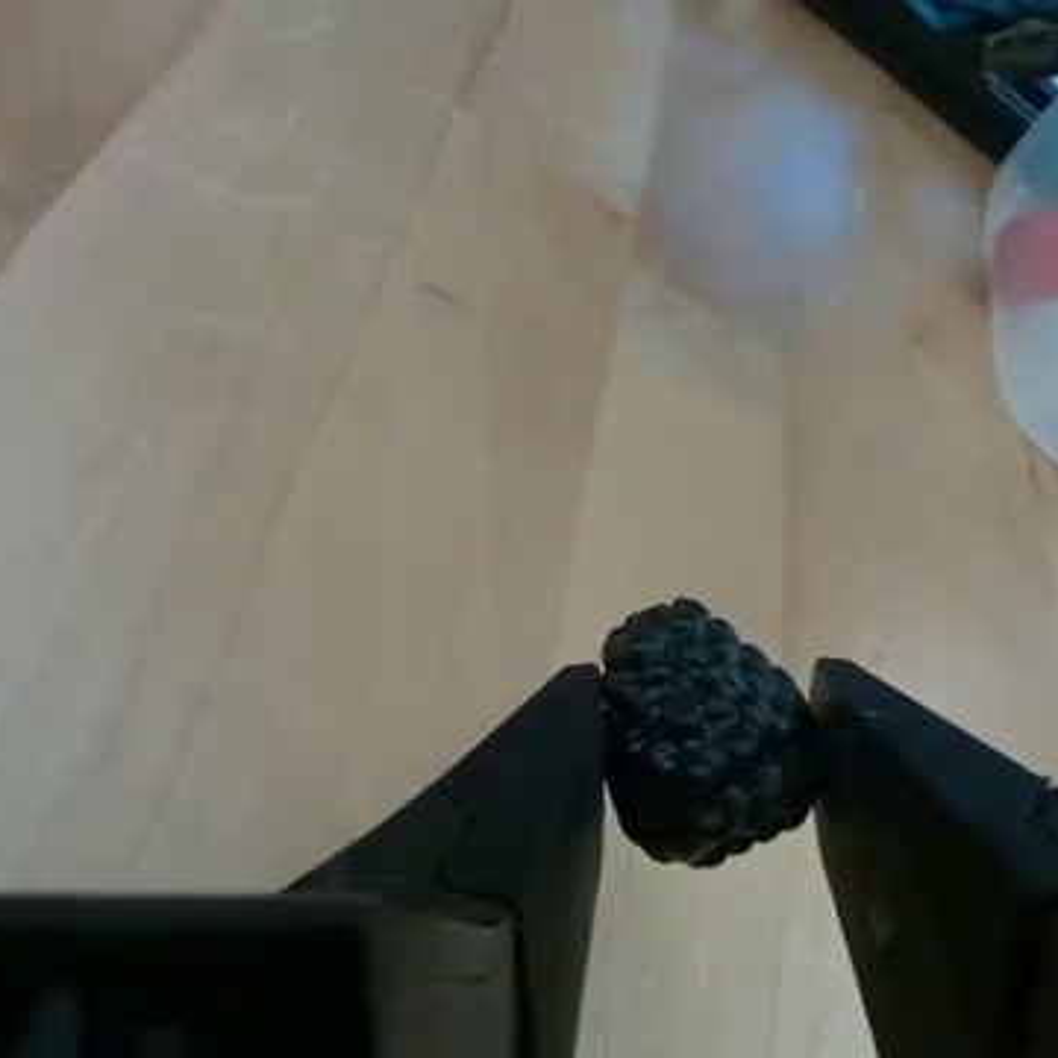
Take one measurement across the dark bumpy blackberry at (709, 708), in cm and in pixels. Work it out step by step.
True size ≈ 2.6 cm
Edges: (706, 611), (715, 861)
Size in pixels = √((715 - 706)² + (861 - 611)²) = 250 px
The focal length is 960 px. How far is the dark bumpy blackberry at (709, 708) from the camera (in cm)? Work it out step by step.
Distance = focal length · true size / size in pixels = 960 · 2.6 / 250 = 10.0 cm
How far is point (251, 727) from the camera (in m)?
0.12
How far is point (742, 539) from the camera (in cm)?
18.9
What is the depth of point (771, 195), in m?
0.27
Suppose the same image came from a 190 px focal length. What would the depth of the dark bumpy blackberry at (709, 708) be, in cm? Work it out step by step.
Distance = focal length · true size / size in pixels = 190 · 2.6 / 250 = 2.0 cm
